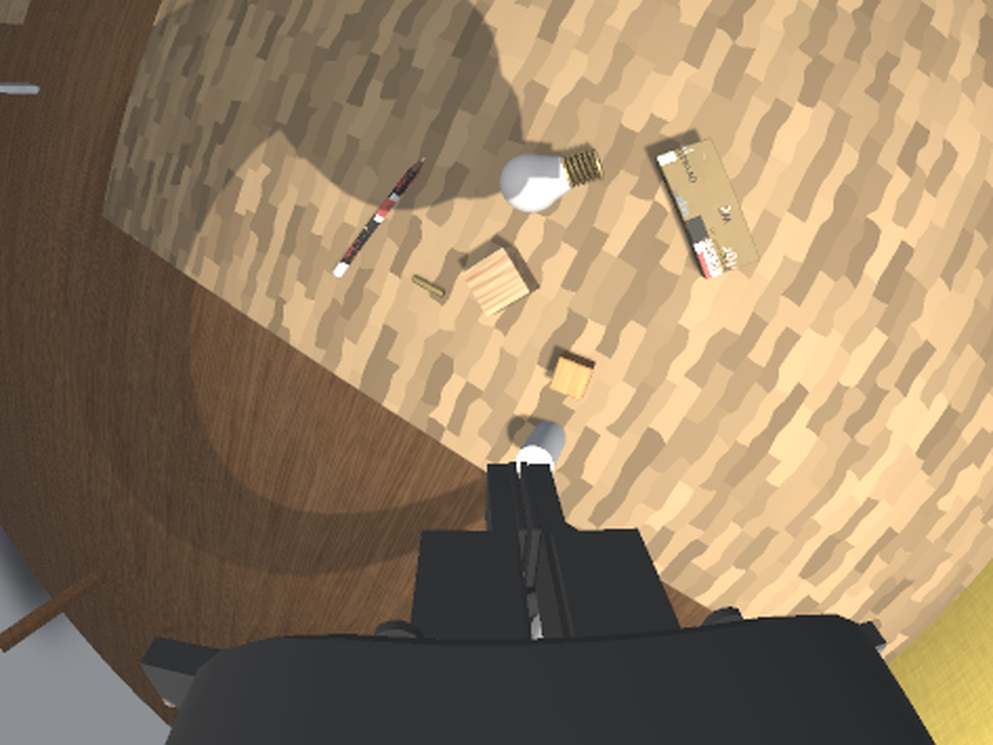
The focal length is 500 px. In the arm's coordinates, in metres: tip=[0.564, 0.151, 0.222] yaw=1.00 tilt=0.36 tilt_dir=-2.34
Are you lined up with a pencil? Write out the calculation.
Pencil: pixel (378, 219)
Where the gripper would land: (617, 306)
Gap right in the image ≈ -0.207 m
Gap up in the image ≈ 0.065 m
Image right, in the arm's axes = (cos(yaw), sin(yaw)) = (cos(1.00), sin(1.00)) = (0.540, 0.841)
Image up, in the arm's axes = (-sin(yaw), cos(yaw)) = (-0.841, 0.540)
Move = gap right × image right + gap up × image up = -0.207 × (0.540, 0.841) + 0.065 × (-0.841, 0.540) = (-0.166, -0.139) m
Goal = tip + move = (0.564, 0.151) + (-0.166, -0.139) = (0.398, 0.012) m
Distance to move = √((-0.166)² + (-0.139)²) = 0.217 m
Lined up (within 0.02 m)? 0.217 ≥ 0.02, so no
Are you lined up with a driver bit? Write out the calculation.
Driver bit: pixel (429, 286)
Where the gripper would land: (617, 306)
Gap right in the image ≈ -0.158 m
Gap up in the image ≈ 0.005 m
Image right, in the arm's axes = (cos(yaw), sin(yaw)) = (cos(1.00), sin(1.00)) = (0.540, 0.841)
Image up, in the arm's axes = (-sin(yaw), cos(yaw)) = (-0.841, 0.540)
Move = gap right × image right + gap up × image up = -0.158 × (0.540, 0.841) + 0.005 × (-0.841, 0.540) = (-0.090, -0.130) m
Goal = tip + move = (0.564, 0.151) + (-0.090, -0.130) = (0.474, 0.021) m
Distance to move = √((-0.090)² + (-0.130)²) = 0.158 m
Lined up (within 0.02 m)? 0.158 ≥ 0.02, so no
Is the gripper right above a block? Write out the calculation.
Block: pixel (500, 280)
Where the gripper would land: (617, 306)
Gap right in the image ≈ -0.085 m
Gap up in the image ≈ 0.016 m
Image right, in the arm's axes = (cos(yaw), sin(yaw)) = (cos(1.00), sin(1.00)) = (0.540, 0.841)
Image up, in the arm's axes = (-sin(yaw), cos(yaw)) = (-0.841, 0.540)
Move = gap right × image right + gap up × image up = -0.085 × (0.540, 0.841) + 0.016 × (-0.841, 0.540) = (-0.059, -0.063) m
Goal = tip + move = (0.564, 0.151) + (-0.059, -0.063) = (0.505, 0.088) m
Distance to move = √((-0.059)² + (-0.063)²) = 0.086 m
Lined up (within 0.02 m)? 0.086 ≥ 0.02, so no
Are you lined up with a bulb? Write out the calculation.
Bulb: pixel (546, 179)
Where the gripper would land: (617, 306)
Gap right in the image ≈ -0.053 m
Gap up in the image ≈ 0.093 m
Image right, in the arm's axes = (cos(yaw), sin(yaw)) = (cos(1.00), sin(1.00)) = (0.540, 0.841)
Image up, in the arm's axes = (-sin(yaw), cos(yaw)) = (-0.841, 0.540)
Move = gap right × image right + gap up × image up = -0.053 × (0.540, 0.841) + 0.093 × (-0.841, 0.540) = (-0.107, 0.006) m
Goal = tip + move = (0.564, 0.151) + (-0.107, 0.006) = (0.457, 0.157) m
Distance to move = √((-0.107)² + 0.006²) = 0.107 m
Lined up (within 0.02 m)? 0.107 ≥ 0.02, so no
